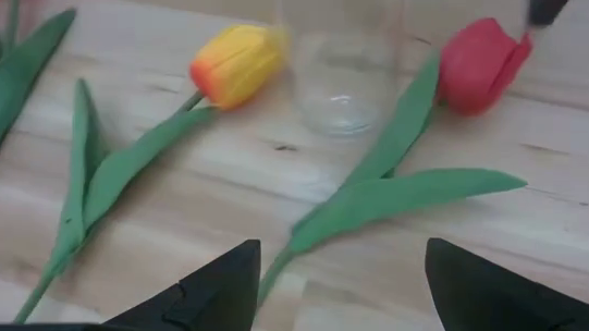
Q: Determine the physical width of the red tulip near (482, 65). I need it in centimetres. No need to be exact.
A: 3 centimetres, roughly.
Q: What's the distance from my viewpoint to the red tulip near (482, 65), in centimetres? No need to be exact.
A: The red tulip near (482, 65) sits about 14 centimetres away.
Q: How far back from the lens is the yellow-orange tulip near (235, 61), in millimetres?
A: Its depth is about 162 millimetres.
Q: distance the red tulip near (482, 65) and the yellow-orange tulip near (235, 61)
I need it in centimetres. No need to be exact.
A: I get 11 centimetres.
